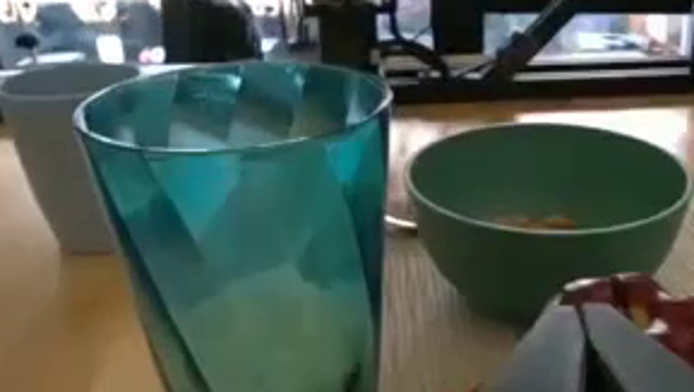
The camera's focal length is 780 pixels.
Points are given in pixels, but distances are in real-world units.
Length of the straight line joining pixel x=591, y=94 and pixel x=356, y=361? Answer: 22.6 in.
What's the depth to the tumbler near x=246, y=277? Answer: 8.6 in.
Identify whichever of pixel x=142, y=212 and pixel x=356, y=361 lies farther from the camera. Answer: Pixel x=356, y=361.
What is the distance between pixel x=349, y=162 and the tumbler near x=246, y=277, measured point to point? Answer: 1.6 in.
